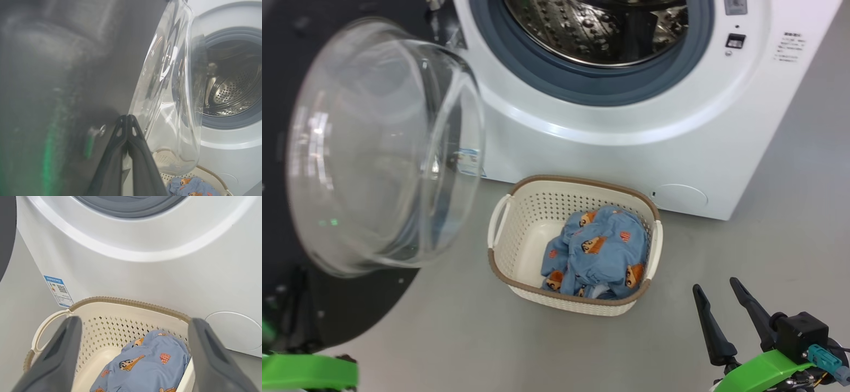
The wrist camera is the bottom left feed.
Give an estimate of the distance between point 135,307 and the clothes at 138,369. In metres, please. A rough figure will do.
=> 0.14
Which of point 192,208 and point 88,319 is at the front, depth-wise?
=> point 192,208
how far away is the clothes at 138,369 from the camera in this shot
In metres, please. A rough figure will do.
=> 0.42
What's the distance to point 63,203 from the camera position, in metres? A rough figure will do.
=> 0.50
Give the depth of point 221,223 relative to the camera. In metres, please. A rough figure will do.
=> 0.38
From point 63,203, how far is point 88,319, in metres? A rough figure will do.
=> 0.24
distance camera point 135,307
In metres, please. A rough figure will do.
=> 0.53
